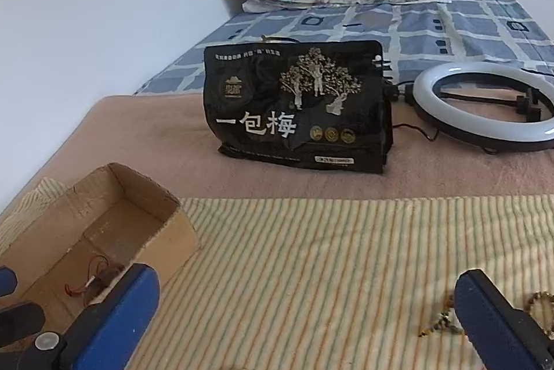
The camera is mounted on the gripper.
Query: Measured from the camera's view, what's the offset of the black snack bag seen at (292, 104) from the box seen at (115, 214) in left/right, up/down and forward/back? I need it in centimeters. Use signs: + is right and down and forward.
Result: [23.0, -13.6, 0.8]
Query: Imagine someone sliding the box seen at (115, 214) over to the striped cloth seen at (321, 295). Right or left, in the image?
Result: right
Query: I need to know whether the black snack bag seen at (292, 104) is too wide for fingers that open to 33 centimeters. Is it? (yes/no)
Result: no
